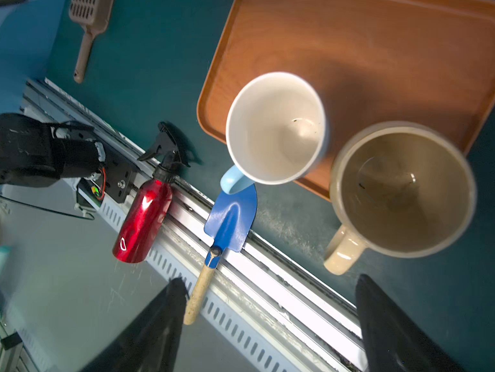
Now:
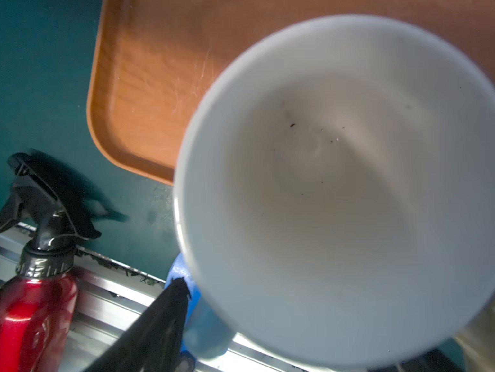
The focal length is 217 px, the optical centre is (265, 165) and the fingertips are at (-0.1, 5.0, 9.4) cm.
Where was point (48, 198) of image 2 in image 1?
[171, 144]
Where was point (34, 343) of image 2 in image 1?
[151, 213]
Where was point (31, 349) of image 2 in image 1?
[150, 214]
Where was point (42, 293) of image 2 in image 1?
[159, 190]
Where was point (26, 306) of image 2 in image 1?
[153, 192]
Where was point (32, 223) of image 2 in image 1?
[161, 156]
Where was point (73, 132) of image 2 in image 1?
[188, 115]
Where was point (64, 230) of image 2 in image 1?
[175, 160]
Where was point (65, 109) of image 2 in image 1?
[187, 103]
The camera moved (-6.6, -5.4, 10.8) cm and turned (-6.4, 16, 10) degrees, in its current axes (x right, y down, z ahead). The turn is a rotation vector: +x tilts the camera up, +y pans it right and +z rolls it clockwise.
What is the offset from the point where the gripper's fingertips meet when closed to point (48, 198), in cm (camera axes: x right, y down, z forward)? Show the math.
Match in image 1: (171, 144)
Lens distortion: small
With the camera's turn undone = (171, 144) rotated by (6.4, -16, -10) degrees = (79, 139)
Shift in y = 139 − 198 = -59 px
Pixels from centre = 139 − 165 = -26 px
Depth = (focal length × move down − pixels from centre × move ahead) ÷ shift = (217 × (-5.4) − (-26) × 10.8) ÷ (-59) = (-1171.8 − (-280.8)) ÷ (-59) = -891 ÷ (-59) = 15.1 cm
Right of the camera = (x − centre x) × depth ÷ focal length = (48 − 265) × 15.1 ÷ 217 = -15.1 cm
Down from the camera = (y − centre y) × depth ÷ focal length = (198 − 165) × 15.1 ÷ 217 = 2.3 cm
Offset = (right, down, depth) − fingertips = (-15.1, 2.3, 15.1) − (-0.1, 5.0, 9.4) = (-15.0, -2.7, 5.7) cm
Would the fingertips close on that exact spot? no
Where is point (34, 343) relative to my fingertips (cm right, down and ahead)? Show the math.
Match in image 1: (151, 213)
Lens distortion: small
With the camera's turn undone = (151, 213) rotated by (6.4, -16, -10) degrees = (74, 224)
Shift in y = 224 − 343 = -119 px
Pixels from centre = 224 − 165 = 59 px
Depth = (focal length × move down − pixels from centre × move ahead) ÷ shift = (217 × (-5.4) − 59 × 10.8) ÷ (-119) = (-1171.8 − 637.2) ÷ (-119) = -1809 ÷ (-119) = 15.2 cm
Right of the camera ≈ -16.2 cm
Down from the camera ≈ 11.7 cm
Offset = (right, down, depth) − fingertips = (-16.2, 11.7, 15.2) − (-0.1, 5.0, 9.4) = (-16.1, 6.7, 5.8) cm
Would the fingertips close on that exact spot? no
